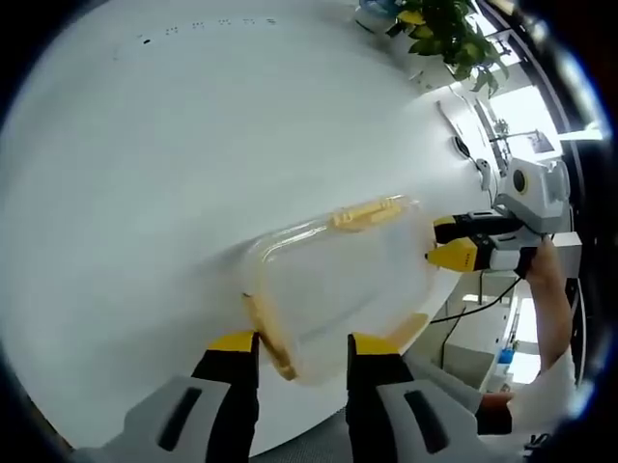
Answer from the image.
The z-distance from the camera to the spot at pixel (425, 352) is 62.8 inches.
The actual distance between the spot at pixel (450, 136) and the spot at pixel (331, 156) is close to 18.8 inches.
The camera depth at the spot at pixel (192, 140) is 5.9 inches.
Measured from the camera, the spot at pixel (316, 164) is 8.2 inches away.
Measured from the camera, the spot at pixel (331, 156) is 8.5 inches away.
Of the spot at pixel (450, 136) and the spot at pixel (324, 345), the one with the larger depth is the spot at pixel (450, 136).
The distance from the camera to the spot at pixel (443, 348) is 70.3 inches.
